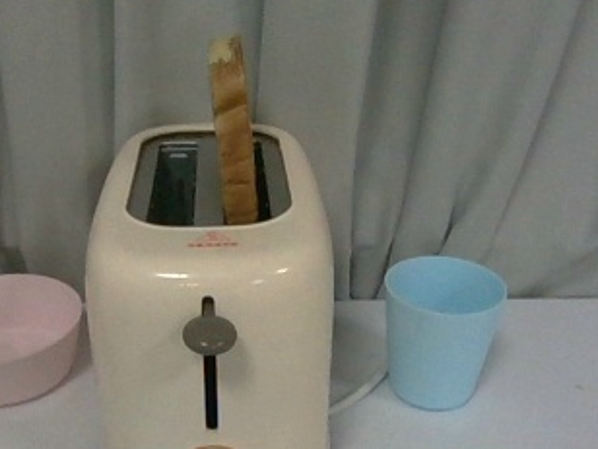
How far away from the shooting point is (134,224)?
1.285 ft

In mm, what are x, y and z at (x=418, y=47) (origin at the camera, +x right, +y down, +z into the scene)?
(77, -116, 538)

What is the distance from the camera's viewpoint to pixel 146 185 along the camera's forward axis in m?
0.44

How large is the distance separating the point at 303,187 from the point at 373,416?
166 millimetres

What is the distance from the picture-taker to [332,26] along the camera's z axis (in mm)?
501

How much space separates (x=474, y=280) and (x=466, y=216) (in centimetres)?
7.6

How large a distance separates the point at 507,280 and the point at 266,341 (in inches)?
12.73

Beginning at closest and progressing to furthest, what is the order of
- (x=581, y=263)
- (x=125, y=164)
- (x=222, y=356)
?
1. (x=222, y=356)
2. (x=125, y=164)
3. (x=581, y=263)

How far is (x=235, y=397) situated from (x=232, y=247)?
7.4 centimetres

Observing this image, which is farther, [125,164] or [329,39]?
[329,39]

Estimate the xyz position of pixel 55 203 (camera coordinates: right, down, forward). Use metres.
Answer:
(-0.177, -0.016, 0.548)

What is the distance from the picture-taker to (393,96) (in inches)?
21.62

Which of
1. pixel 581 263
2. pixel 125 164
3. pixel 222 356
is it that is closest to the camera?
pixel 222 356

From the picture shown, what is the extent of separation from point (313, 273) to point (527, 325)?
0.30 m

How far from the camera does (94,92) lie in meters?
0.52

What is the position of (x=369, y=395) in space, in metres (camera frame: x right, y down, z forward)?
(0.047, 0.116, 0.527)

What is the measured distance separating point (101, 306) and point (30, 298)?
22.3 cm

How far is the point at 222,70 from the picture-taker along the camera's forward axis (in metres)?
0.41

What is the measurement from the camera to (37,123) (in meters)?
0.52

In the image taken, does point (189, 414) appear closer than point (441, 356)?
Yes

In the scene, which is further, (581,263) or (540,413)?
(581,263)

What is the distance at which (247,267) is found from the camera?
1.192 feet

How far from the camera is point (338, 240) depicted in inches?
23.09
